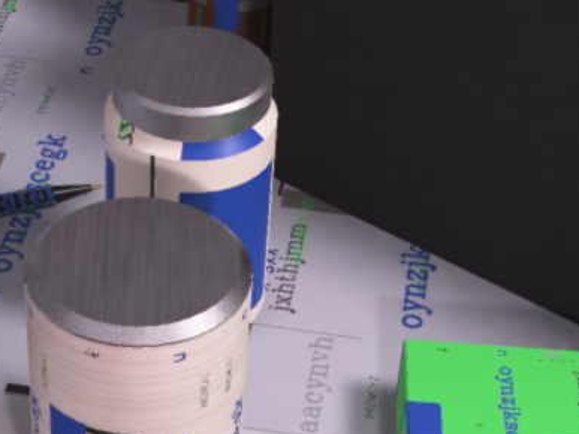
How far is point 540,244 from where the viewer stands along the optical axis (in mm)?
667

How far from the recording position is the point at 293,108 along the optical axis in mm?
715

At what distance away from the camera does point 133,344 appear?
0.49m

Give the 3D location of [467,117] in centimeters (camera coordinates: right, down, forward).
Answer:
(7.2, -4.0, 65.8)

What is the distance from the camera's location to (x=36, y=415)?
54.1cm

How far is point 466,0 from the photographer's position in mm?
631

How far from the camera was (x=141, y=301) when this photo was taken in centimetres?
50.5

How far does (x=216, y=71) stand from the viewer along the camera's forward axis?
1.966 feet

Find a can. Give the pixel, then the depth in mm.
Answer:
(136, 376), 503 mm

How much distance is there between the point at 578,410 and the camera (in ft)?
1.94
